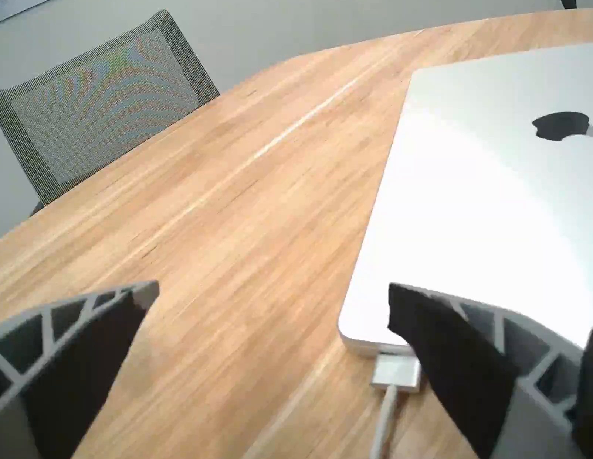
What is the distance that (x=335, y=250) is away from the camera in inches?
8.43

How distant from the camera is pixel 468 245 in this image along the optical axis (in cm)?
16.1

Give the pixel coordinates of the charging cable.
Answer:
[395,373]

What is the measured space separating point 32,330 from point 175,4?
6.618ft

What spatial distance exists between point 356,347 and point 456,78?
26.7 centimetres

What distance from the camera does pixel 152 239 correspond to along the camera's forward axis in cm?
29.7

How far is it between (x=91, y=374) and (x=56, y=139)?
0.787 meters

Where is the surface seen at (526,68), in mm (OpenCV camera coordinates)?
(194, -130, 275)

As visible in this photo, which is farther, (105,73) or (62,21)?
(62,21)

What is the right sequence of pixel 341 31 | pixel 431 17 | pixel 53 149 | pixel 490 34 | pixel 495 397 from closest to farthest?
pixel 495 397 < pixel 490 34 < pixel 53 149 < pixel 431 17 < pixel 341 31

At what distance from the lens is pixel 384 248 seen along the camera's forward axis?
177 millimetres

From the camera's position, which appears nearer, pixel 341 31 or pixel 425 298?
pixel 425 298

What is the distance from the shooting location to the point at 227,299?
211 mm

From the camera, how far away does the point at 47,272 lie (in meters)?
0.314

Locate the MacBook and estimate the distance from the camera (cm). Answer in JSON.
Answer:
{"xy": [519, 219], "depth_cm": 16.2}

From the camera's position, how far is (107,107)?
28.41 inches

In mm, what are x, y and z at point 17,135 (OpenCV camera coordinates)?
(-571, -184, 639)

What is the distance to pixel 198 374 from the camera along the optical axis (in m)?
0.176

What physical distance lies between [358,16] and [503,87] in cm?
245.8
